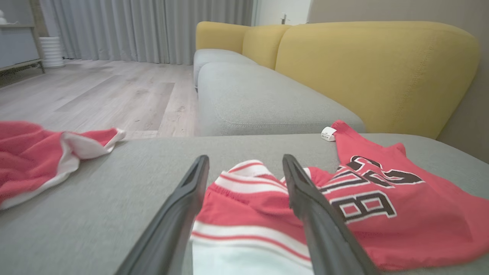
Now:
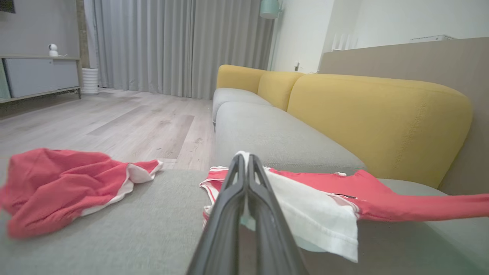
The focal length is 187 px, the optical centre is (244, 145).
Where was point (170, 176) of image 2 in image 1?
[134, 146]
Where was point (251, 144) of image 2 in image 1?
[236, 104]
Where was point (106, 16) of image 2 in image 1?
out of view
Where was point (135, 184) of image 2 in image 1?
[82, 160]
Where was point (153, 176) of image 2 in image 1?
[110, 149]
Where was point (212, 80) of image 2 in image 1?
[191, 42]
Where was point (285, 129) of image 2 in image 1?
[275, 86]
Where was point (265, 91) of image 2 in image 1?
[250, 49]
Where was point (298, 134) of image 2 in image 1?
[289, 91]
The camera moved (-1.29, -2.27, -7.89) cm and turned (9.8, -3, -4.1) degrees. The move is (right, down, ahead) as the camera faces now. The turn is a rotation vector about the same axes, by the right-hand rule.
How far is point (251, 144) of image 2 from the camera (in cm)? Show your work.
In image 1: (236, 104)
Lens distortion: small
Without the rotation = (236, 104) rotated by (-9.8, 3, 4.1) degrees = (248, 137)
Shift in y = 137 − 144 = -7 px, too small to triangulate
Estimated depth ≈ 69.0 cm
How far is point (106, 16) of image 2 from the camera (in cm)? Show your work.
In image 1: out of view, so can't triangulate
Estimated depth ≈ 286.1 cm
